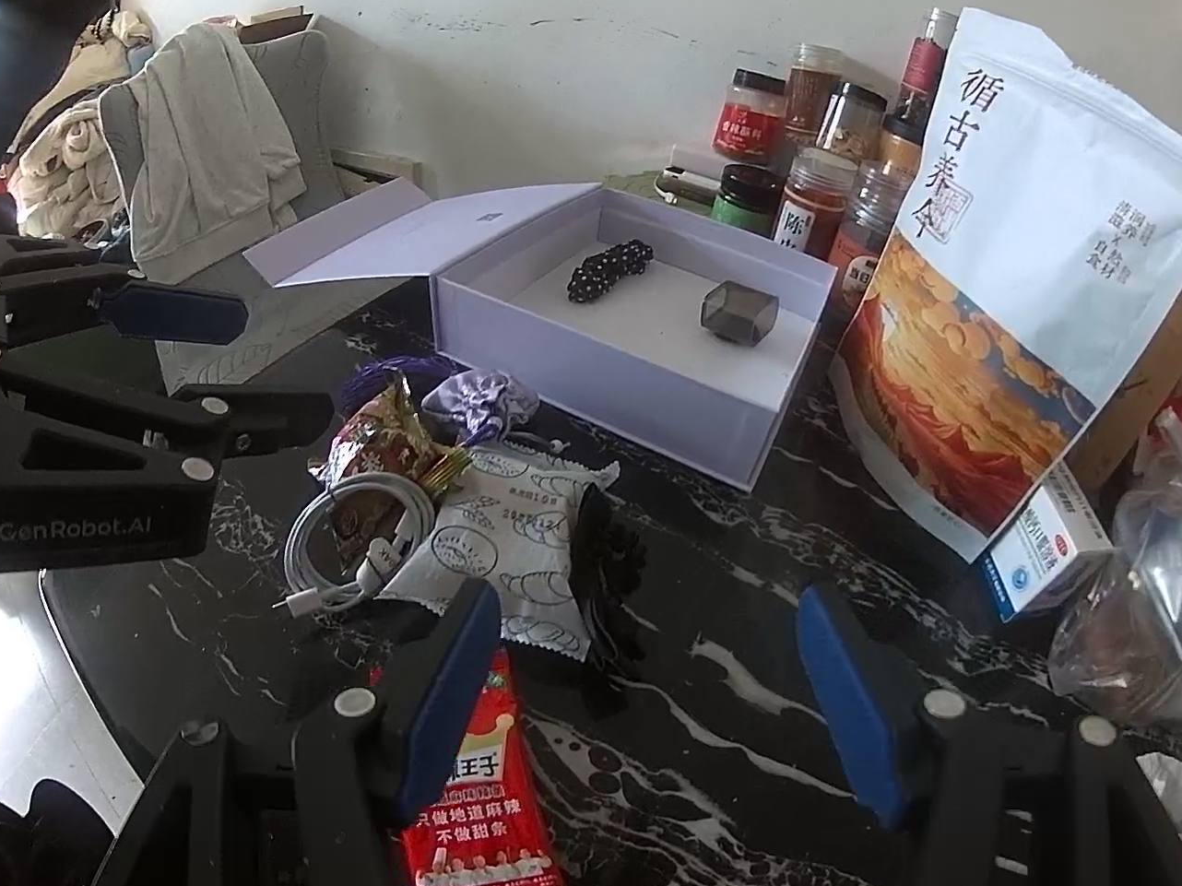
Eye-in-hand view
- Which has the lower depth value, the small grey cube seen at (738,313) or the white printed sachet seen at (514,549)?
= white printed sachet
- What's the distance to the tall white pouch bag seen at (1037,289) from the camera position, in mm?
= 229
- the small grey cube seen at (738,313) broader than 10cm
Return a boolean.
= false
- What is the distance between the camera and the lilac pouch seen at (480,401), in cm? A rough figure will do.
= 27
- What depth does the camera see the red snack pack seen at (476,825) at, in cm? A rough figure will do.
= 17
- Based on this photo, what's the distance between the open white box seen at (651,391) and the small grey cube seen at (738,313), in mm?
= 130
